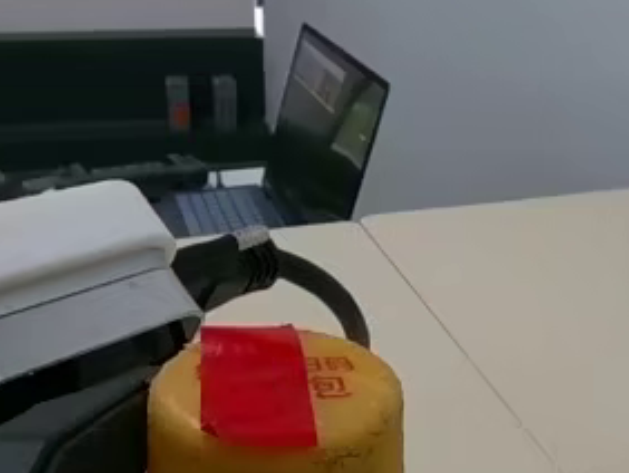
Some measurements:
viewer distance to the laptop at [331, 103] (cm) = 93.4
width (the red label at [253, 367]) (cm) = 1.1
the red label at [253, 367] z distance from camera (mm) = 92
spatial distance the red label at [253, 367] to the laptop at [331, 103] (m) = 0.873
